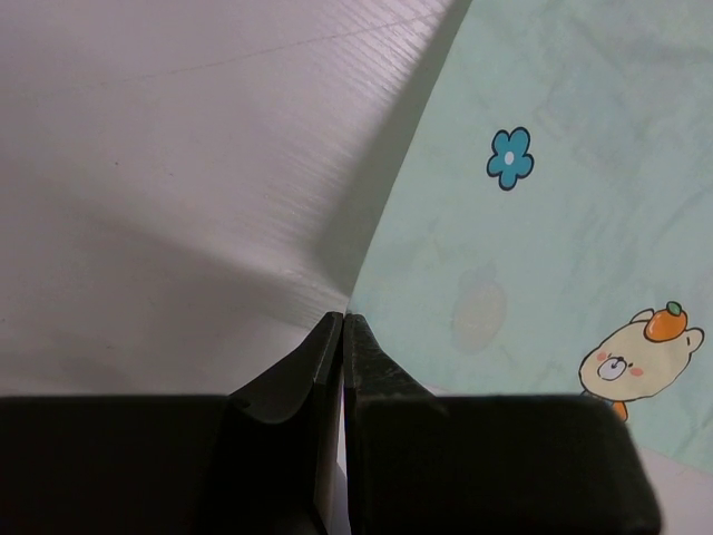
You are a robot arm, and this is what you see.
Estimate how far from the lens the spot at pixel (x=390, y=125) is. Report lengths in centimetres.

16.3

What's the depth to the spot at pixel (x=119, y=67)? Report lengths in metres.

0.135

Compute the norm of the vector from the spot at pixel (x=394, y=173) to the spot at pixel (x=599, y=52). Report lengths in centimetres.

9.5

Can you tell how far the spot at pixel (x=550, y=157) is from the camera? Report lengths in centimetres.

18.3

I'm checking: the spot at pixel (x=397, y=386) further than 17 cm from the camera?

no

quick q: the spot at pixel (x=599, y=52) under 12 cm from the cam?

no

